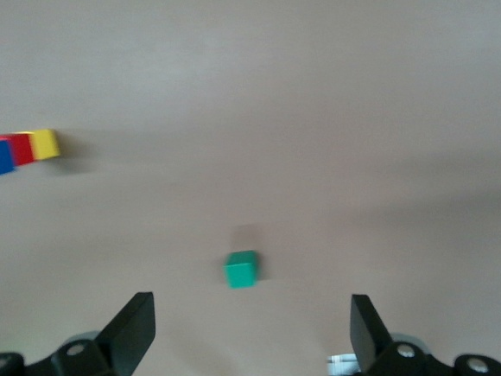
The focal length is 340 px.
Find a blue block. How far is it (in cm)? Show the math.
Location: (6, 160)
Endpoints: (7, 141), (7, 172)
Apparent span = 172 - 141 = 31 px
Real span ≈ 4.8 cm
Depth = focal length * real span / apparent span = 340 * 4.8 / 31 = 52.6 cm
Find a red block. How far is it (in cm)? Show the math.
Location: (20, 141)
Endpoints: (14, 134), (21, 164)
Apparent span = sqrt((21 - 14)^2 + (164 - 134)^2) = 31 px
Real span ≈ 4.9 cm
Depth = focal length * real span / apparent span = 340 * 4.9 / 31 = 53.7 cm
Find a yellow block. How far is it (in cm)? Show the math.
Location: (43, 138)
Endpoints: (40, 130), (48, 158)
Apparent span = sqrt((48 - 40)^2 + (158 - 130)^2) = 29 px
Real span ≈ 5.0 cm
Depth = focal length * real span / apparent span = 340 * 5.0 / 29 = 58.6 cm
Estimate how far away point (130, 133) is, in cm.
59.6
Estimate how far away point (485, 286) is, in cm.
62.6
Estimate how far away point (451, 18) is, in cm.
50.9
